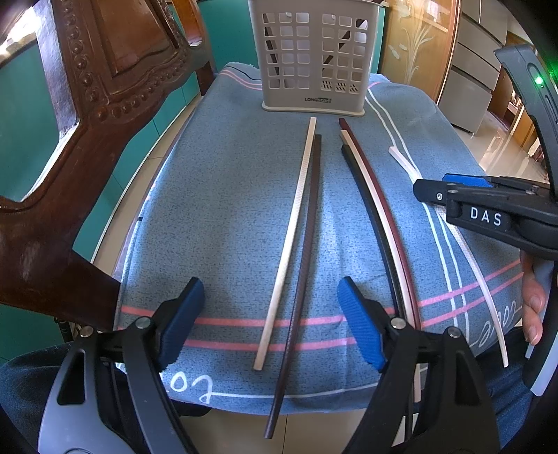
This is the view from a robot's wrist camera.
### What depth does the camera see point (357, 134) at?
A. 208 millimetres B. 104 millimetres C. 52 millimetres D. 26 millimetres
A.

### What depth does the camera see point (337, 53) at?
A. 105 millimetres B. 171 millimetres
B.

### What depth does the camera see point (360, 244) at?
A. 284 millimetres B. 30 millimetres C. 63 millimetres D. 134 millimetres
D.

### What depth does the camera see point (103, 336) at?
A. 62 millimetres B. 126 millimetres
A.

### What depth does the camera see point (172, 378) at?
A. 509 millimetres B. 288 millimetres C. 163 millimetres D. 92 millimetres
D.

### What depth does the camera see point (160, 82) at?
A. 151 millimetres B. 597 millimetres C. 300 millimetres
A.

